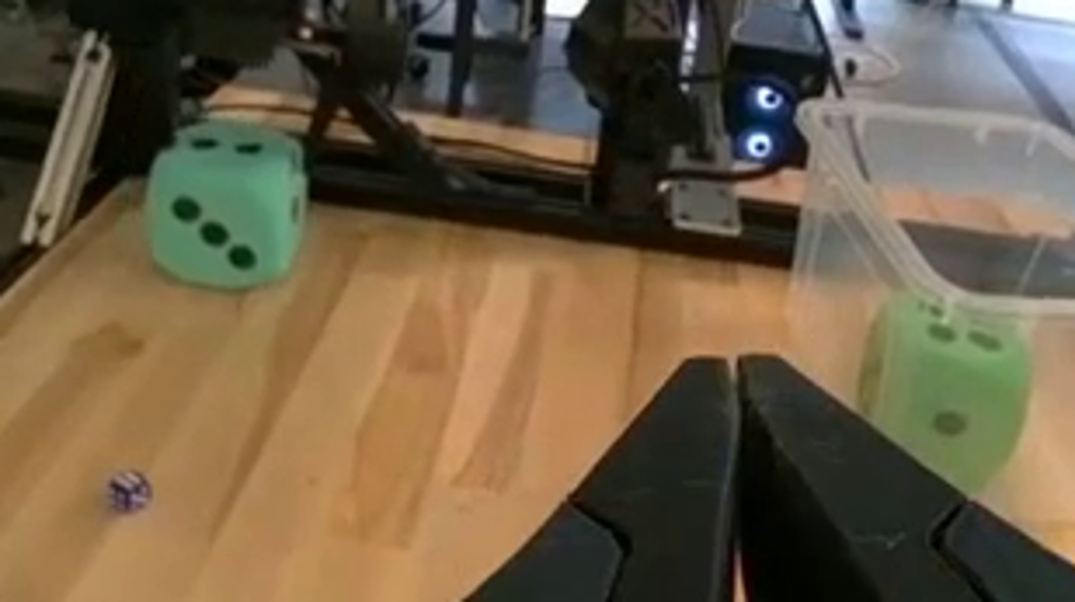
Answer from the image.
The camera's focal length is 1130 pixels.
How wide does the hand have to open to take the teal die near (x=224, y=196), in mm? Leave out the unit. 91
